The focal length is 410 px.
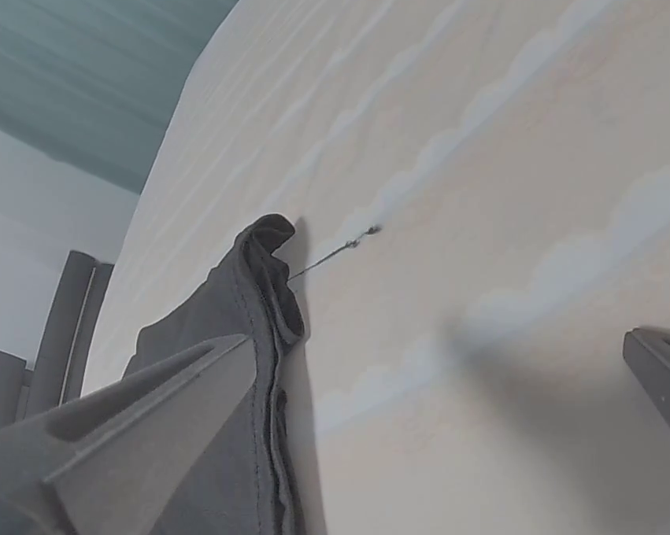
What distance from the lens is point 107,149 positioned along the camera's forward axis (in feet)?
7.13

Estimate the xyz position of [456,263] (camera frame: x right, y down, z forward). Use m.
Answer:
(0.041, 0.000, 0.137)

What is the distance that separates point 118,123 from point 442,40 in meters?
2.28

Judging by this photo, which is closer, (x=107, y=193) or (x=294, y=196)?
(x=294, y=196)

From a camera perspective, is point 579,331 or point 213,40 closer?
point 579,331

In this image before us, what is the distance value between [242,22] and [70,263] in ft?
6.27

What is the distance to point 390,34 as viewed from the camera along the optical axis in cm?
22.2

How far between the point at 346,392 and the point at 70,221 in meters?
2.53

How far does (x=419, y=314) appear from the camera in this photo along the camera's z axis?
14.6cm

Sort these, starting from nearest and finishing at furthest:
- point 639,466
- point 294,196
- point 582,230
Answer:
1. point 639,466
2. point 582,230
3. point 294,196

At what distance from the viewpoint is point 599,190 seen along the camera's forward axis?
3.81 inches

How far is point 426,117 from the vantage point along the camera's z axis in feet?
0.56

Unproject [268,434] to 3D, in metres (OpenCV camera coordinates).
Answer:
(-0.029, 0.071, 0.179)

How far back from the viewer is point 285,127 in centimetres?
31.1

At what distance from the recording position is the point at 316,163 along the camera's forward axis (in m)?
0.25

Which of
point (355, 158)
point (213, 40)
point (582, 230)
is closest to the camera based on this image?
point (582, 230)

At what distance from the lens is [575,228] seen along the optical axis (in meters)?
0.10

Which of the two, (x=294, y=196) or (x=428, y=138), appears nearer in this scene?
(x=428, y=138)

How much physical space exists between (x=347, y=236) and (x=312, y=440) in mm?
91

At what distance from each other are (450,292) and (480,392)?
0.113ft

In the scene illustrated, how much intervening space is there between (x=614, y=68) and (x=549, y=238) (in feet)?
0.19

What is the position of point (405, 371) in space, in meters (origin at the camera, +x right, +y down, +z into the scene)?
(0.023, 0.037, 0.145)

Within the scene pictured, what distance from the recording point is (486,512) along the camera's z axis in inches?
4.15
